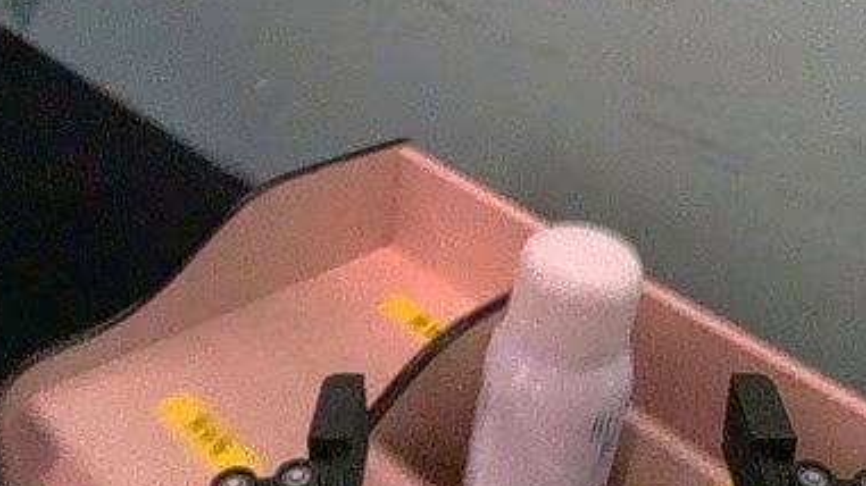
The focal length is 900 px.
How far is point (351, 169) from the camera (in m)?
0.40
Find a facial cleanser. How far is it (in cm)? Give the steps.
Pixel: (553, 389)
Opposite edges: (480, 382), (626, 412)
Span in the image = √((626 − 480)² + (412 − 382)²) = 149 px
Actual span ≈ 4.3 cm
Distance = focal length × actual span ÷ span in the image = 900 × 4.3 ÷ 149 = 26.0 cm
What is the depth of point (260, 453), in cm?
30.6
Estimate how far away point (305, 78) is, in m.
0.57
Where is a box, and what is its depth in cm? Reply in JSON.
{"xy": [239, 371], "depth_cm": 34.0}
